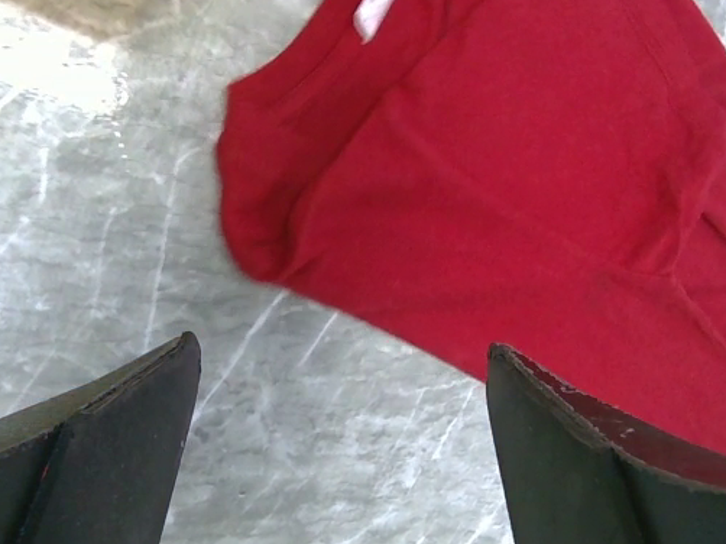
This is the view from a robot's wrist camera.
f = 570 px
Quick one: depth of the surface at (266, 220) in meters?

0.250 metres

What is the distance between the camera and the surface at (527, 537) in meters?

0.111 metres

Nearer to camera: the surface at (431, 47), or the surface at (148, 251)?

The surface at (148, 251)

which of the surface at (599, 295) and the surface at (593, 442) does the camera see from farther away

The surface at (599, 295)

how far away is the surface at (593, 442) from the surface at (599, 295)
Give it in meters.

0.291 metres

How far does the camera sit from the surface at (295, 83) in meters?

0.248 metres

